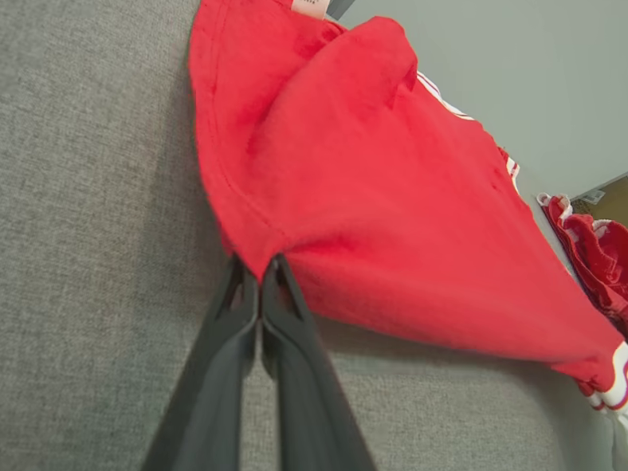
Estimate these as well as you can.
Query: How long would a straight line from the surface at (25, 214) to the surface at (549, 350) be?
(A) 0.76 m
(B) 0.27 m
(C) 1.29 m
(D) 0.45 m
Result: B
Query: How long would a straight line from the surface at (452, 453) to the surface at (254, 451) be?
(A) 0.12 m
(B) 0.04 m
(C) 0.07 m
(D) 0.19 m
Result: A
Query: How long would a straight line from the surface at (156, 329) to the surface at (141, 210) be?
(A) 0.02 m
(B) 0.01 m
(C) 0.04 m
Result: C
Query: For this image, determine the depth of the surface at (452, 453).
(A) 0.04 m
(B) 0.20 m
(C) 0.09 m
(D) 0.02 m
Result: B
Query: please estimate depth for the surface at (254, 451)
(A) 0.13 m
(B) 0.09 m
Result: A
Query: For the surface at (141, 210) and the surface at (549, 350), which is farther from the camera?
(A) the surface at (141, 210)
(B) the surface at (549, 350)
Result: B
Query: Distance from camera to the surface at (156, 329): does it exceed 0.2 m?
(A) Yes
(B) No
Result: B
